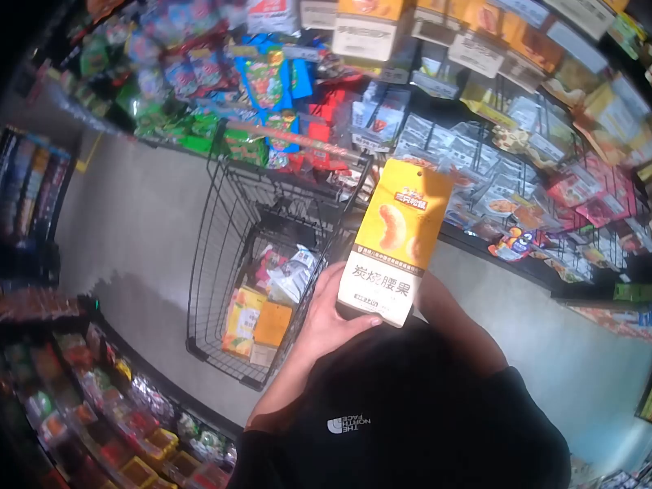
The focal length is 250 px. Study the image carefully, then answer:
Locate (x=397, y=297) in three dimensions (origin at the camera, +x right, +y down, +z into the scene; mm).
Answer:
(102, 76, 343)

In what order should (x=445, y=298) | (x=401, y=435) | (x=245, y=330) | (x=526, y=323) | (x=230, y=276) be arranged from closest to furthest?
1. (x=401, y=435)
2. (x=445, y=298)
3. (x=245, y=330)
4. (x=230, y=276)
5. (x=526, y=323)

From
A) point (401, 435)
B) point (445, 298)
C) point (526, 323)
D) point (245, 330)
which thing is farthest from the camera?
point (526, 323)

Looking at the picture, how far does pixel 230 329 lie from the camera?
83.7 centimetres

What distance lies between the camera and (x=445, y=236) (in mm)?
1323

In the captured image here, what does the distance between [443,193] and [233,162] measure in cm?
128.5

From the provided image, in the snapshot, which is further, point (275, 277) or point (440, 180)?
point (275, 277)

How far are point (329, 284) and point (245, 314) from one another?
585 millimetres

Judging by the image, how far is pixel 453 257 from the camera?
1.37 meters

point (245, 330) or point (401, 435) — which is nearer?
point (401, 435)

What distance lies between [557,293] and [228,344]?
6.270 feet

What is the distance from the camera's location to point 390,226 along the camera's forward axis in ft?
1.17

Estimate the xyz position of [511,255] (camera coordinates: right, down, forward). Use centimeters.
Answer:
(94.2, 4.2, 103.4)

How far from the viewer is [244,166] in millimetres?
1376

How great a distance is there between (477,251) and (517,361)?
34.65 inches

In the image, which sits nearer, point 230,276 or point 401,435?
point 401,435

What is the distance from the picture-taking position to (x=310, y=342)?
13.58 inches

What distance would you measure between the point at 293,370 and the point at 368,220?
253mm

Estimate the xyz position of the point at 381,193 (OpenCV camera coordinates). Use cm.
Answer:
(8.3, -7.8, 36.8)

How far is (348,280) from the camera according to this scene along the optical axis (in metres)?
0.37

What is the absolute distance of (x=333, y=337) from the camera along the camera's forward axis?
337 millimetres

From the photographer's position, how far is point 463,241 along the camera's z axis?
1.25 m

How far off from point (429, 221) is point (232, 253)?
0.79m
